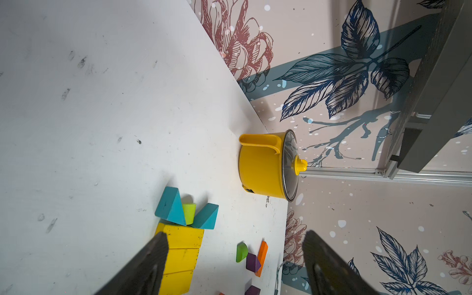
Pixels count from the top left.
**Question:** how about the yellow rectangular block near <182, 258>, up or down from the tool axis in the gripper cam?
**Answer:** down

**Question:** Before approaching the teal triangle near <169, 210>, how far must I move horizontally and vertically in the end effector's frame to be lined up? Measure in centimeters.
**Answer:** 9.0 to the left, 9.2 down

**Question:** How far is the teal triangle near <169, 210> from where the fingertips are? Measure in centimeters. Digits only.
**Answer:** 16.5

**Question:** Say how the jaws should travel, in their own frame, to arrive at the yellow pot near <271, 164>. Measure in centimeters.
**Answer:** 8.3 to the right, 12.2 down, 25.7 forward

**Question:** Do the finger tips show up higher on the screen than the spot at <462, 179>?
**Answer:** no

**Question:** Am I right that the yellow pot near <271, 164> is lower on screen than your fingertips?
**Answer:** no

